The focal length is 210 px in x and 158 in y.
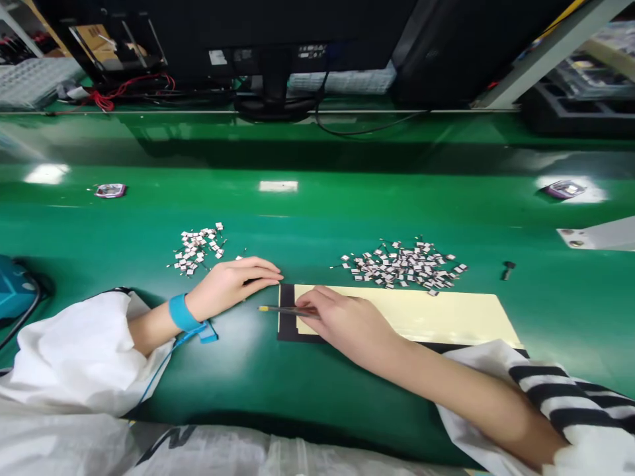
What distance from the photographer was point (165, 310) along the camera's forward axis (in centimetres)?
18.3

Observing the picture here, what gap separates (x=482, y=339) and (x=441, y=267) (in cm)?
10.9

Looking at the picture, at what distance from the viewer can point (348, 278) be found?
0.972 feet

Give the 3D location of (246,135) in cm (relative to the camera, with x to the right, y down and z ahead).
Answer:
(-20.5, -39.7, 57.5)

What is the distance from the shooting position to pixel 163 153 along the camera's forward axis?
61.1 cm

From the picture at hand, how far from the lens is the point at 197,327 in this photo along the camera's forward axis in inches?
7.81

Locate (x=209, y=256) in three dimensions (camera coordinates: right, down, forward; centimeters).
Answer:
(-15.3, 3.6, 26.5)

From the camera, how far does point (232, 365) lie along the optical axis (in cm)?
20.4

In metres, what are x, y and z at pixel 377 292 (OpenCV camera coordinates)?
(0.071, 0.093, 0.295)

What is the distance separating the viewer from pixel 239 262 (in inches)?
8.77

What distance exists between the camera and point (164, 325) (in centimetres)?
17.5

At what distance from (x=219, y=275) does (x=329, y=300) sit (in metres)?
0.120

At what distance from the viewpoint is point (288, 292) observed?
0.266 metres

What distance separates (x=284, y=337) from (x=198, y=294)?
122mm

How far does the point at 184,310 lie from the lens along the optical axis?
185 millimetres
